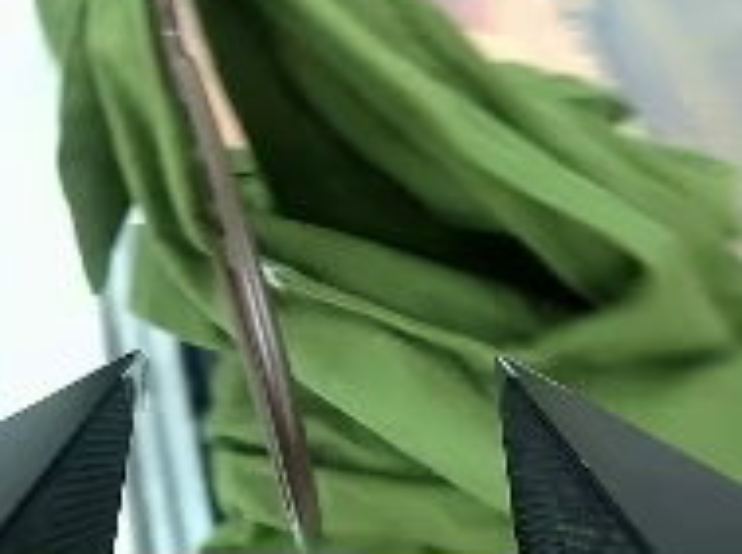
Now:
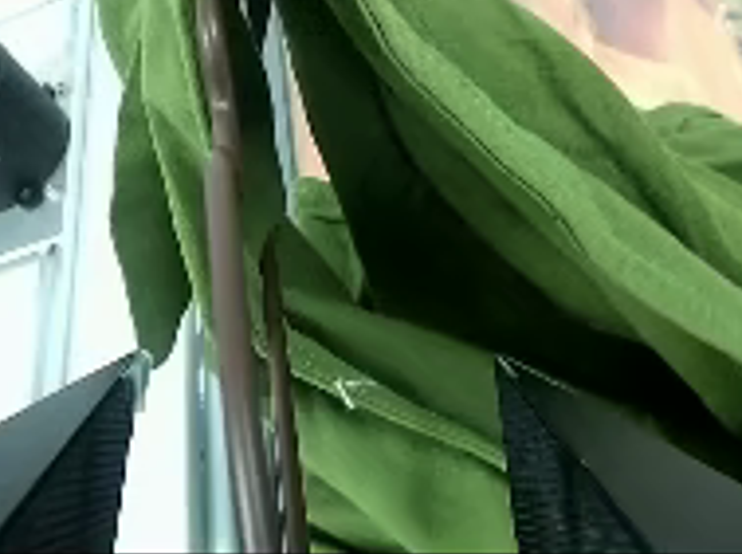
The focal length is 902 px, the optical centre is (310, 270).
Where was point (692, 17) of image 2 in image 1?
out of view
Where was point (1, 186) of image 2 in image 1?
out of view
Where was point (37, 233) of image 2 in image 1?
out of view
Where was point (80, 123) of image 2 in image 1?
out of view
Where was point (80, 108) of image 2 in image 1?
out of view
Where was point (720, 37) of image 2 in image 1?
[543, 10]
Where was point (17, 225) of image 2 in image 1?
out of view
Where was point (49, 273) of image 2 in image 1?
out of view
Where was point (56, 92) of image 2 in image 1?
out of view
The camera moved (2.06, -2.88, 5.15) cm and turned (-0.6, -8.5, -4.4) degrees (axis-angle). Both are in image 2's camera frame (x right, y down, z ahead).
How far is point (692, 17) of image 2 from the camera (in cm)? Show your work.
In image 1: out of view, so can't triangulate
Estimated depth ≈ 47.7 cm
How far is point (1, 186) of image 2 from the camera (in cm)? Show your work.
In image 1: out of view, so can't triangulate
Estimated depth ≈ 60.5 cm
